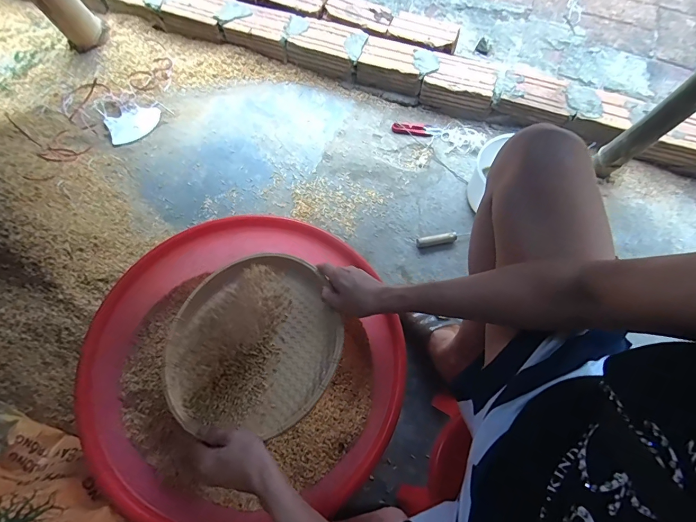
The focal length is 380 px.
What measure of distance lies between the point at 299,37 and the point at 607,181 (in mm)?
806

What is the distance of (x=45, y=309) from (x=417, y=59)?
3.042ft

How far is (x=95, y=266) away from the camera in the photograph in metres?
0.701

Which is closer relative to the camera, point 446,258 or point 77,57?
point 446,258

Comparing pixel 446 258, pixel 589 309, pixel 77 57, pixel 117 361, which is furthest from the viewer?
pixel 77 57

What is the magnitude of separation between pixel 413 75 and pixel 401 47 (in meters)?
0.101

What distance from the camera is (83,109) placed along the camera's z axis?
0.896 metres

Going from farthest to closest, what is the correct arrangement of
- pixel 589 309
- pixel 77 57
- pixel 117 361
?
pixel 77 57, pixel 117 361, pixel 589 309

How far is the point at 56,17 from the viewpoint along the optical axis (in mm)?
864

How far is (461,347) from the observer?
58.8cm

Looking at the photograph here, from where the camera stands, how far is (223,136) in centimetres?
89.1

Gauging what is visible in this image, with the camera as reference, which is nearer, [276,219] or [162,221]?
[276,219]

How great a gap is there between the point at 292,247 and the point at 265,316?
0.539 ft

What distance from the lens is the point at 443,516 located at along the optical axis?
17.38 inches

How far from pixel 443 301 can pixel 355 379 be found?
0.931ft

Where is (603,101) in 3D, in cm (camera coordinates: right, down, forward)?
(58.5, -36.6, 87.0)

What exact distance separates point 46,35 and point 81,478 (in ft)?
3.611

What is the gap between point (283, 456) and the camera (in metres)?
0.585

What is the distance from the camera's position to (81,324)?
0.659 metres

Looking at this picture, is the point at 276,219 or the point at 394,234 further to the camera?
the point at 394,234

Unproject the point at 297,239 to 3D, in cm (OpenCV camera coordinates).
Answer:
(-8.7, -3.7, 65.4)

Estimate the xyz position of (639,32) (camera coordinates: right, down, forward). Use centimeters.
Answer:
(79.6, -62.4, 103.6)

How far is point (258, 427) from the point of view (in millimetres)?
481
